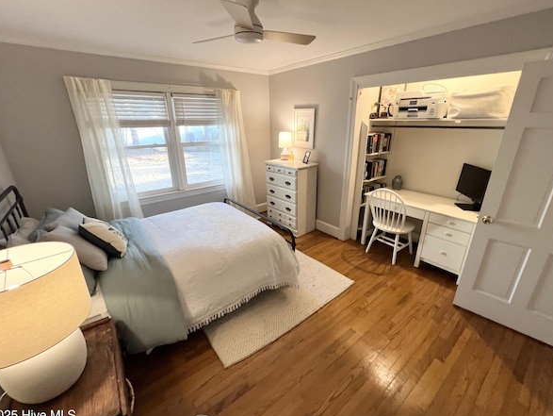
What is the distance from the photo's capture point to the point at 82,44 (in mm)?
2400

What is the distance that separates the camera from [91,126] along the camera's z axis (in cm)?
263

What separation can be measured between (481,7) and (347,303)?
7.90 feet

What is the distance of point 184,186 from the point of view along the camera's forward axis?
11.4ft

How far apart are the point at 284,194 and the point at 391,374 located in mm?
2304

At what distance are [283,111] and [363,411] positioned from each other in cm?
355

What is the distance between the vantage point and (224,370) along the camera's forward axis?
1606 mm

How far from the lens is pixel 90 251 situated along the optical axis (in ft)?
5.10

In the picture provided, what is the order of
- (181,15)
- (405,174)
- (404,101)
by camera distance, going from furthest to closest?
(405,174), (404,101), (181,15)

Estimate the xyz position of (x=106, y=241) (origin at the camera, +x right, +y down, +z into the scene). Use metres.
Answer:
(-1.19, 0.24, 1.70)

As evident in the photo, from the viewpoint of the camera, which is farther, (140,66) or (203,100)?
(203,100)

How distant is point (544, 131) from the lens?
4.81 ft

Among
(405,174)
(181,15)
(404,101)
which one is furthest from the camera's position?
(405,174)

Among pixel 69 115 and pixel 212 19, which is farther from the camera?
pixel 69 115

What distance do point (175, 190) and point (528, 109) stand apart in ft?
12.0

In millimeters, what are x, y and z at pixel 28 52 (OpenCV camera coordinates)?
(-2305, -1449, 2272)

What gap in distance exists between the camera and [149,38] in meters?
2.23

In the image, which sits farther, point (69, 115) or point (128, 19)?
point (69, 115)

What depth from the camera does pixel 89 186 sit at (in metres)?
2.82

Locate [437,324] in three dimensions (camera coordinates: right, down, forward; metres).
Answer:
(1.32, 0.95, 1.91)

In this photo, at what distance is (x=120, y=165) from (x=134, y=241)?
4.35 ft

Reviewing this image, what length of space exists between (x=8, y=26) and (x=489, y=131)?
4.31m

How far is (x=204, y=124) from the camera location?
11.3 feet
